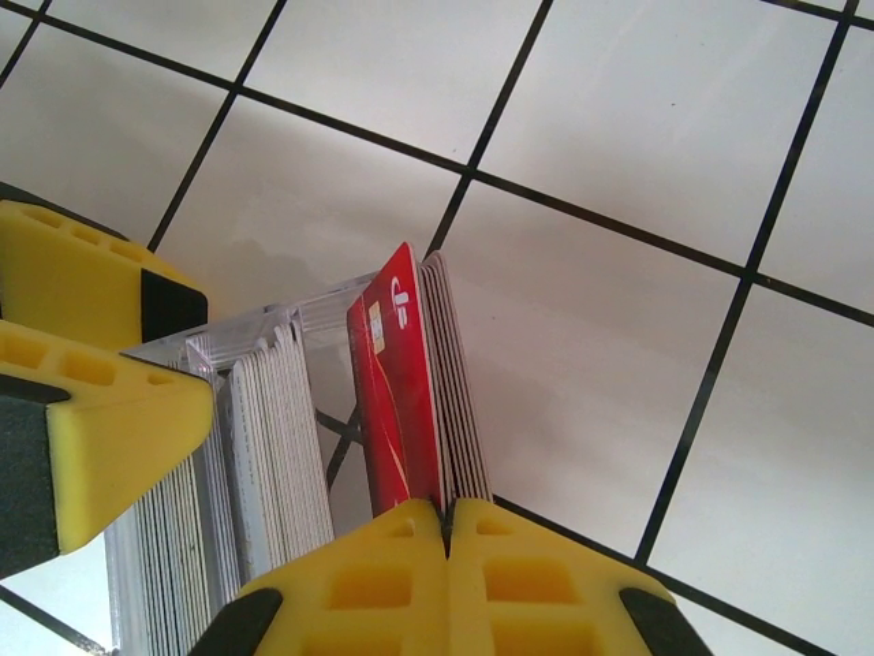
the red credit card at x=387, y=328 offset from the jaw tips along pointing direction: 41 millimeters.
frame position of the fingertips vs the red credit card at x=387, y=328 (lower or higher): Lower.
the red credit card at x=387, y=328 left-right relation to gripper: Left.
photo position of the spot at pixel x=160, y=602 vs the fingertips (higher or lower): Lower.
